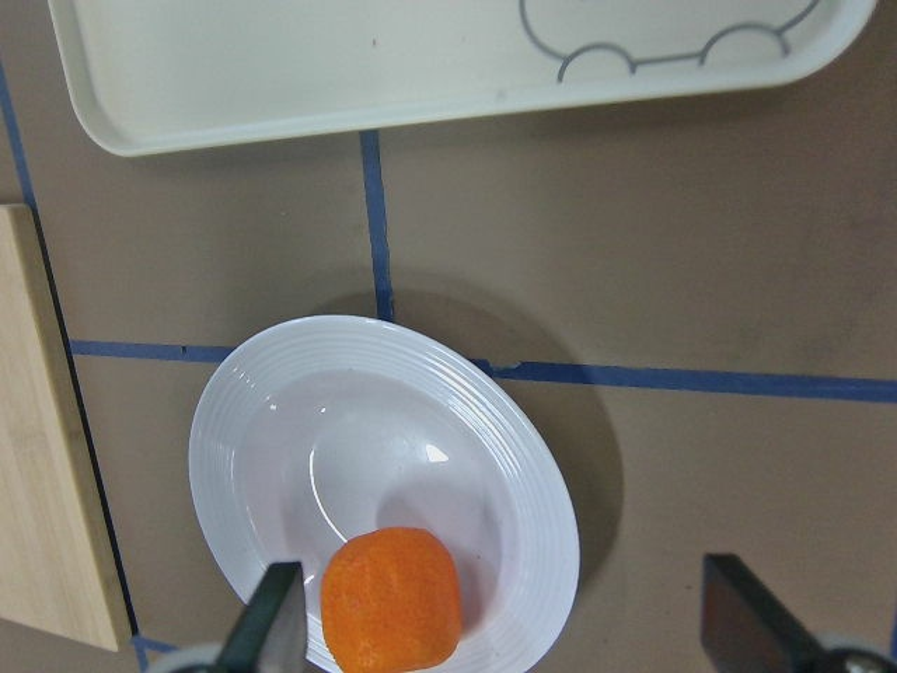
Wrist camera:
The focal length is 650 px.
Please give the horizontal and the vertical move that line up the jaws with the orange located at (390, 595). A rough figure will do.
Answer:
Left: 2 inches and down: 3 inches.
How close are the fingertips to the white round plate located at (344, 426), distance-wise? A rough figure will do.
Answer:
8 inches.
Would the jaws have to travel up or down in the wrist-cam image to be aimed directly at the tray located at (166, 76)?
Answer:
Up.
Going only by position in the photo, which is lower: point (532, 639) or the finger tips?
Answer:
Point (532, 639).
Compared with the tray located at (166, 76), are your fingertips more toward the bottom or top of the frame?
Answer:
Bottom.
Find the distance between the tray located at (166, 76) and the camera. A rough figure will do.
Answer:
13 inches.
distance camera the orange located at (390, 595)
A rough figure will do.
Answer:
12 inches.
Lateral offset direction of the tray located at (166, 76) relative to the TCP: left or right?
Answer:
Left.
